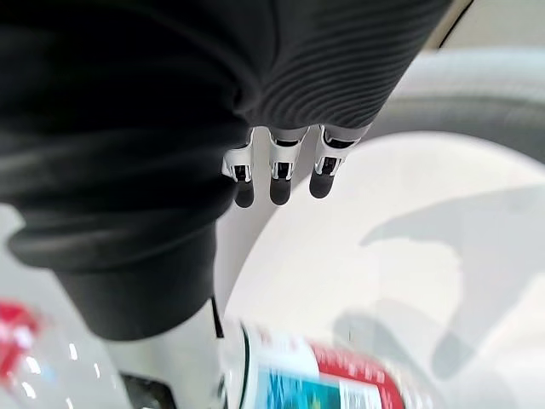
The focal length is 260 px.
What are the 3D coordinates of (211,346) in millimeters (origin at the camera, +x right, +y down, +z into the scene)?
(-15, 37, 71)

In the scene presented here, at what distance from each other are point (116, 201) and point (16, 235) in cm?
1.9

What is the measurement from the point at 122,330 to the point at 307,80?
0.237 ft

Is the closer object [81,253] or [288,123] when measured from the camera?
[81,253]

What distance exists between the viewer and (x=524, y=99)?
0.184 meters

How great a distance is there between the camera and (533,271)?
184 mm

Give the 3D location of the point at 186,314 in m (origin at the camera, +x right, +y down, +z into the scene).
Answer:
(-0.019, 0.024, 0.062)

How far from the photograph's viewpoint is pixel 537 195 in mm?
191

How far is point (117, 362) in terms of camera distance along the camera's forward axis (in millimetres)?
62

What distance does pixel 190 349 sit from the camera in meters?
0.066

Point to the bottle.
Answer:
(314, 383)

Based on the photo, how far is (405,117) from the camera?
284mm

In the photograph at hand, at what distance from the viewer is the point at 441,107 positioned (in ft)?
0.769

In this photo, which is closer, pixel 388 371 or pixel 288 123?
pixel 288 123

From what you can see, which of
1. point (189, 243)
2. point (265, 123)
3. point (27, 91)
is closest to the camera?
point (27, 91)

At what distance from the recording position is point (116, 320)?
0.057 m

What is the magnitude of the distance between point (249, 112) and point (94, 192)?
4.3 cm

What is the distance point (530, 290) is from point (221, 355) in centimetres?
22.2
